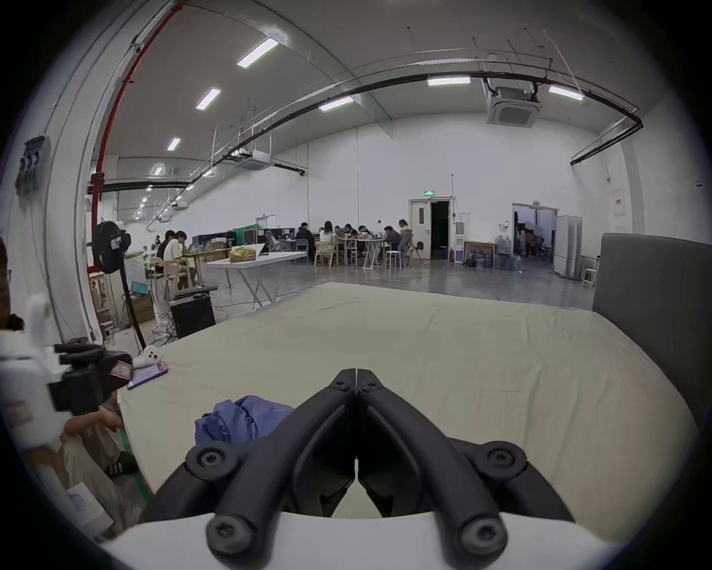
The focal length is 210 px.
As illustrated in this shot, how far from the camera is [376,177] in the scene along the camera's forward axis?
7262 millimetres

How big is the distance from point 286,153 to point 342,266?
23.382 feet

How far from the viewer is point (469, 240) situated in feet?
20.683

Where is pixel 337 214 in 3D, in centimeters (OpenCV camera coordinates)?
(-74.7, -291.3, 831.1)

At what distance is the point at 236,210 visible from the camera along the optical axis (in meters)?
9.416

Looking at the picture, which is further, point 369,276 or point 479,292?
point 369,276

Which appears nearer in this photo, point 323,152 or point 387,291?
point 387,291

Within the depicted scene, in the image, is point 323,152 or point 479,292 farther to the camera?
point 323,152

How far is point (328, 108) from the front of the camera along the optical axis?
17.048 ft

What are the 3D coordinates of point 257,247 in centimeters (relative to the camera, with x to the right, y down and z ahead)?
(-67.9, -26.0, 133.7)

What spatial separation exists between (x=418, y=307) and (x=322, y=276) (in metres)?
3.868

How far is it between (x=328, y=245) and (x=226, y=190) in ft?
26.256

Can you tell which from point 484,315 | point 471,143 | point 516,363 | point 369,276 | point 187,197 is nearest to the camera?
point 516,363

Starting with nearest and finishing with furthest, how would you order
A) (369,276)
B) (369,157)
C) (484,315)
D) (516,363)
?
1. (516,363)
2. (484,315)
3. (369,276)
4. (369,157)

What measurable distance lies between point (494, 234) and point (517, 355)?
6.954m

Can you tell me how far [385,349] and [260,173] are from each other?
39.636 ft

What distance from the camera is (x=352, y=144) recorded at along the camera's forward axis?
727.0 cm

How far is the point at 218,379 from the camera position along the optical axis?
0.482 meters

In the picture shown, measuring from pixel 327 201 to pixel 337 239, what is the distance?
11.583 feet

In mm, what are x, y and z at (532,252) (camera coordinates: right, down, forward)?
(6321, -1195, 5778)

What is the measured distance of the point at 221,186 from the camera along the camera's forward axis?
8899 millimetres

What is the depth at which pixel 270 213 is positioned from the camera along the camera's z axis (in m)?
9.859

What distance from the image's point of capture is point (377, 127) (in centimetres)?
666.3
